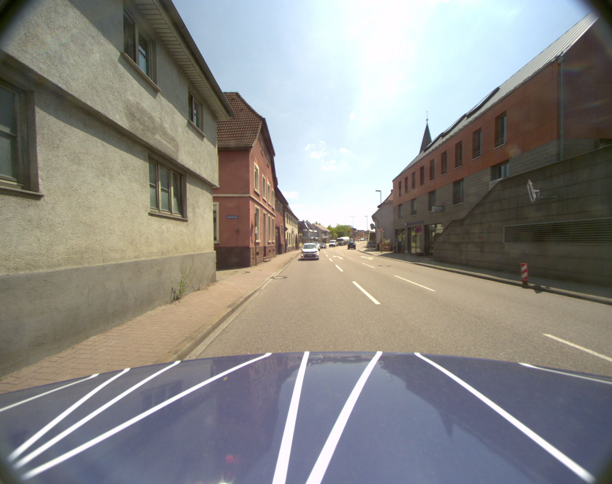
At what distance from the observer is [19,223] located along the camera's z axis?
7.82 ft

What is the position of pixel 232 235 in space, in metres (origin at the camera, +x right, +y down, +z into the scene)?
(-4.20, -0.47, 12.02)

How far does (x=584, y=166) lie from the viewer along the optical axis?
6997mm

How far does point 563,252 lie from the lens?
757cm

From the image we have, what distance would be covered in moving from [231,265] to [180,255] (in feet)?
21.9

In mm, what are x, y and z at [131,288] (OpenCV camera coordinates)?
(-3179, 797, 3879)

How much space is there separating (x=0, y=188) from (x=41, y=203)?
315 mm

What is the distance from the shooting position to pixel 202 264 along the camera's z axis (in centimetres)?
659

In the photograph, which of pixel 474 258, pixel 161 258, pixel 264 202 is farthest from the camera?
pixel 264 202

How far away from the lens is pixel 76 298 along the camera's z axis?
2.94 meters

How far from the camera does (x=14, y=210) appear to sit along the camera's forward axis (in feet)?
7.72

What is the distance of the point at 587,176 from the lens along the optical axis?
6.94m

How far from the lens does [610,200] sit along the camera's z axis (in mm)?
6390

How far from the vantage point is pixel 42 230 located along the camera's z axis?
2593 millimetres

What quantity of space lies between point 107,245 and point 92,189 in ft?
2.87

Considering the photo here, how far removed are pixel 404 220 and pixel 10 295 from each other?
27338mm

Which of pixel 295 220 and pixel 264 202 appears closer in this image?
pixel 264 202

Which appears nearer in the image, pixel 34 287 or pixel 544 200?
pixel 34 287

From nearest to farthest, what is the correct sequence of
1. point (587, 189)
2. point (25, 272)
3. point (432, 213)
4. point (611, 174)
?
point (25, 272)
point (611, 174)
point (587, 189)
point (432, 213)

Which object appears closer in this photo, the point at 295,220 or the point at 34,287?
the point at 34,287

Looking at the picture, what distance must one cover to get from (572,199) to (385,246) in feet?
82.7

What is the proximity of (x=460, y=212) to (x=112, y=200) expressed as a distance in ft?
62.0

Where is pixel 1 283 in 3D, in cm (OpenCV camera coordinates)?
(-316, 40, 222)
